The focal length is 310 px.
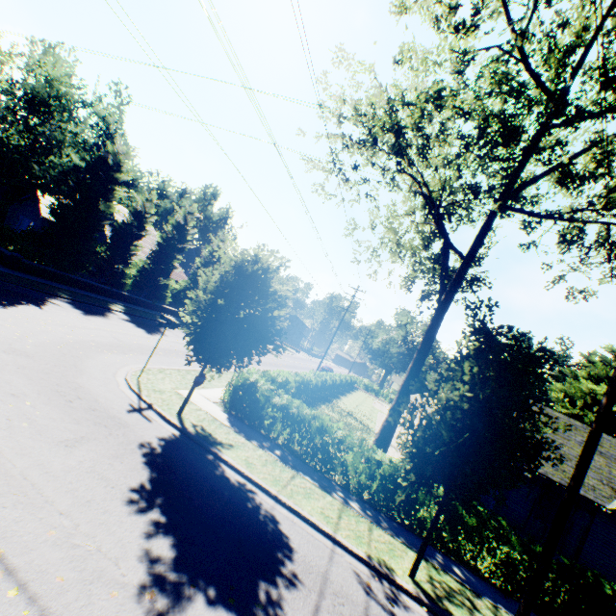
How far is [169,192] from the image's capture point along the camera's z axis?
260 ft

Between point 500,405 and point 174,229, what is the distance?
97.8ft

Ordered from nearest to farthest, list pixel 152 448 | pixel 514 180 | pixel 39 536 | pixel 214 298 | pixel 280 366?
pixel 39 536 → pixel 152 448 → pixel 214 298 → pixel 514 180 → pixel 280 366

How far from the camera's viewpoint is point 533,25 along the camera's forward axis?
431 inches

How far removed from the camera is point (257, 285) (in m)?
10.5

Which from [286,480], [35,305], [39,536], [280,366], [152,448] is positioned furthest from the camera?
[280,366]

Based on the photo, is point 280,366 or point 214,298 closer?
point 214,298

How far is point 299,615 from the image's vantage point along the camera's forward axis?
5270mm

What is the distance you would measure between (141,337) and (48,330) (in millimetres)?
5915

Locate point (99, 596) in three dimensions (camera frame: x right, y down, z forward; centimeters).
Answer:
(-275, 380, 406)

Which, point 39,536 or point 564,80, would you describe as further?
point 564,80

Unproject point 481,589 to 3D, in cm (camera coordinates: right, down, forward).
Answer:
(504, 816, 893)

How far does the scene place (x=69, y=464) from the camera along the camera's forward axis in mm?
5996

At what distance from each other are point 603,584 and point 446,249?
12904 millimetres

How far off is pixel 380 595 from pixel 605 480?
20236mm

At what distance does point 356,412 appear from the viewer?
100 ft

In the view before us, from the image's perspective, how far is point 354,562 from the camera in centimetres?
744

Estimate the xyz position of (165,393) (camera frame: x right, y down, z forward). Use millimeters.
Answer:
(-5286, 3150, 11391)

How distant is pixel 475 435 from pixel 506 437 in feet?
3.56

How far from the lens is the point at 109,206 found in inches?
886

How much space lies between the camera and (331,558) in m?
7.15

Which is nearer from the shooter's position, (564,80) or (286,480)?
(286,480)

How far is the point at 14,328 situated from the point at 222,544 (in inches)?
409
